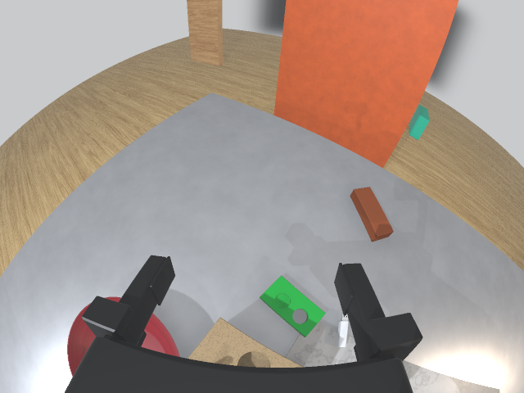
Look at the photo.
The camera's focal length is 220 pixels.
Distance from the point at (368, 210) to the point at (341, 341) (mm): 208 millimeters
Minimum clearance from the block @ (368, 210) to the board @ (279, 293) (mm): 143 millimeters
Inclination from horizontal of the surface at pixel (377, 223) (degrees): 1°
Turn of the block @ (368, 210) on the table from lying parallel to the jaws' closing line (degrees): 76°
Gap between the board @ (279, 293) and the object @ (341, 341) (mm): 23 millimeters
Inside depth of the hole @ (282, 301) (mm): 4 millimeters
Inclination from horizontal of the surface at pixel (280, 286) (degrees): 0°
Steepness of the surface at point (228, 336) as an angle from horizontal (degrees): 0°
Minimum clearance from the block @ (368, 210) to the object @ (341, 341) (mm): 127 millimeters
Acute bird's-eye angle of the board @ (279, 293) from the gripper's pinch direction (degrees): 42°
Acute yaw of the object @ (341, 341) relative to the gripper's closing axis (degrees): 81°
